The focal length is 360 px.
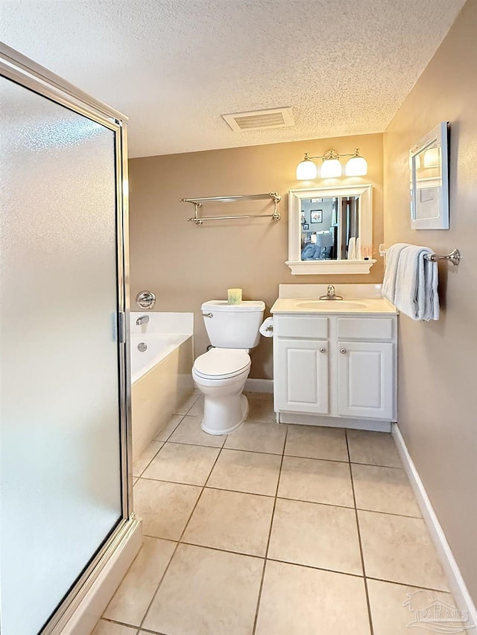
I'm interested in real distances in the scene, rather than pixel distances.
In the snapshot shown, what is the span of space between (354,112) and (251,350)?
1.81 m

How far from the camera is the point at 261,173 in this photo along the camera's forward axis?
281 cm

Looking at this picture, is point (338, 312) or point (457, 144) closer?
point (457, 144)

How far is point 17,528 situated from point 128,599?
58 cm

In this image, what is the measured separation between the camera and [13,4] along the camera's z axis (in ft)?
4.09

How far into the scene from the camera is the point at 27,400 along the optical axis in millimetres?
932

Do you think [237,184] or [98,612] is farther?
[237,184]

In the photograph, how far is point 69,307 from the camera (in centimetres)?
108

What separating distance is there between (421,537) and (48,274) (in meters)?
1.71

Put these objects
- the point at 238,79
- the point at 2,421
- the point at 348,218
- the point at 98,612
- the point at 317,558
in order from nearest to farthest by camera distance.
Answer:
1. the point at 2,421
2. the point at 98,612
3. the point at 317,558
4. the point at 238,79
5. the point at 348,218

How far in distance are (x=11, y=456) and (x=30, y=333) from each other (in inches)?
11.9

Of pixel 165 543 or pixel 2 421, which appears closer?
pixel 2 421

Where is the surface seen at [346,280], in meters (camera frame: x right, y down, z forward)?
(0.83, -0.29, 2.78)

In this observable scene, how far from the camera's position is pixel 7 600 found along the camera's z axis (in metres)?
0.88

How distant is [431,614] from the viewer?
118 centimetres

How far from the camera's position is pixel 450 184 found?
1330 millimetres

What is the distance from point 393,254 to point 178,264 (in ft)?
5.87

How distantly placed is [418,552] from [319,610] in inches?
19.3

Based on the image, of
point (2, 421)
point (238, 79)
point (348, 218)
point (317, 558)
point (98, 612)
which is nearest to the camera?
point (2, 421)

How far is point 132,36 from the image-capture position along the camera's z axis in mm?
1440

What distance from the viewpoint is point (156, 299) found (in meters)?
3.15

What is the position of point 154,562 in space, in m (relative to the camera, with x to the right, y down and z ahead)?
(-0.32, 0.95, 1.40)

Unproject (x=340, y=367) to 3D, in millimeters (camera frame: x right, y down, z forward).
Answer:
(647, 318, 2305)
